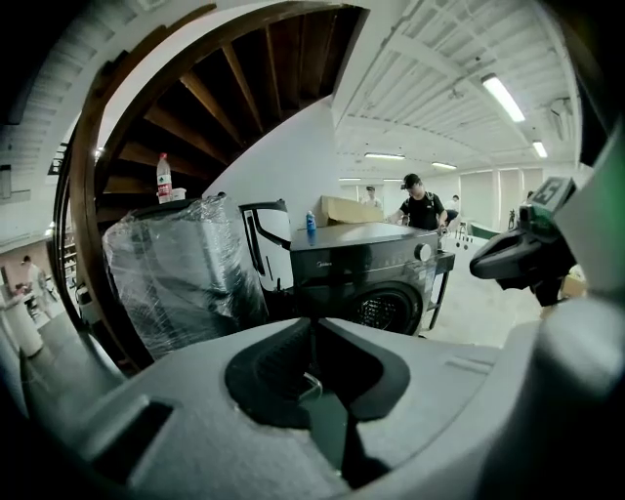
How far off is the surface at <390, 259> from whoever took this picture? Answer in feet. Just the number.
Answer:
1.6
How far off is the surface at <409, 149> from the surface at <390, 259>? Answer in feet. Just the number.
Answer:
15.5
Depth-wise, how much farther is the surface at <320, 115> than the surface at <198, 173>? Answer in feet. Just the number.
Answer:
1.1
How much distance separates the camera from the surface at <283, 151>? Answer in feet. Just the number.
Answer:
5.1
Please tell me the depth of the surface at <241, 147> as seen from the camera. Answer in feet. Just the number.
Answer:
4.6
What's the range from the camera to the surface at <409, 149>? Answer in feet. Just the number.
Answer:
10.9
